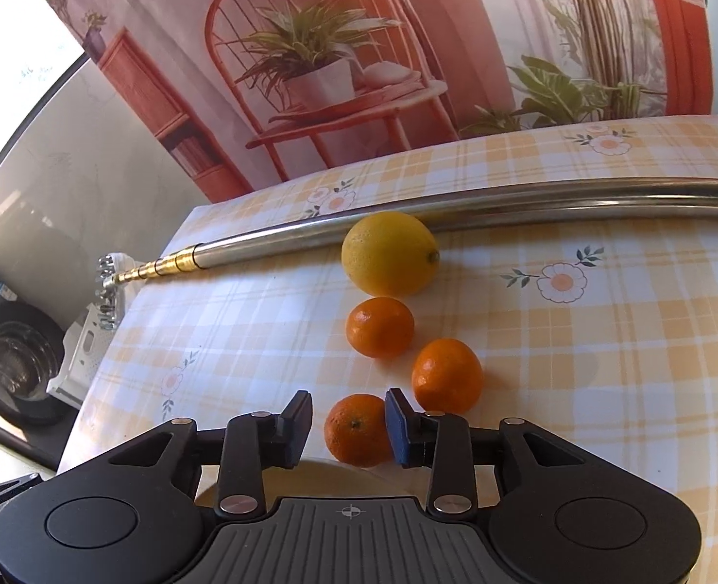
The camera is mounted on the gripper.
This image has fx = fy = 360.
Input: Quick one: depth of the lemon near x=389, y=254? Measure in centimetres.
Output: 20.8cm.
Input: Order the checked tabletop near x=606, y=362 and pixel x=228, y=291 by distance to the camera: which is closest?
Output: The checked tabletop near x=606, y=362.
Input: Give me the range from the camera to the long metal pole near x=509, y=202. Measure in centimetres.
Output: 21.8cm.
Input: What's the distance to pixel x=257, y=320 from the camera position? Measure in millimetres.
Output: 291mm.
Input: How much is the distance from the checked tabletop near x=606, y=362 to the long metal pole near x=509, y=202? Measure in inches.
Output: 4.6in.
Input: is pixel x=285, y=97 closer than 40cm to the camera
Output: Nope.
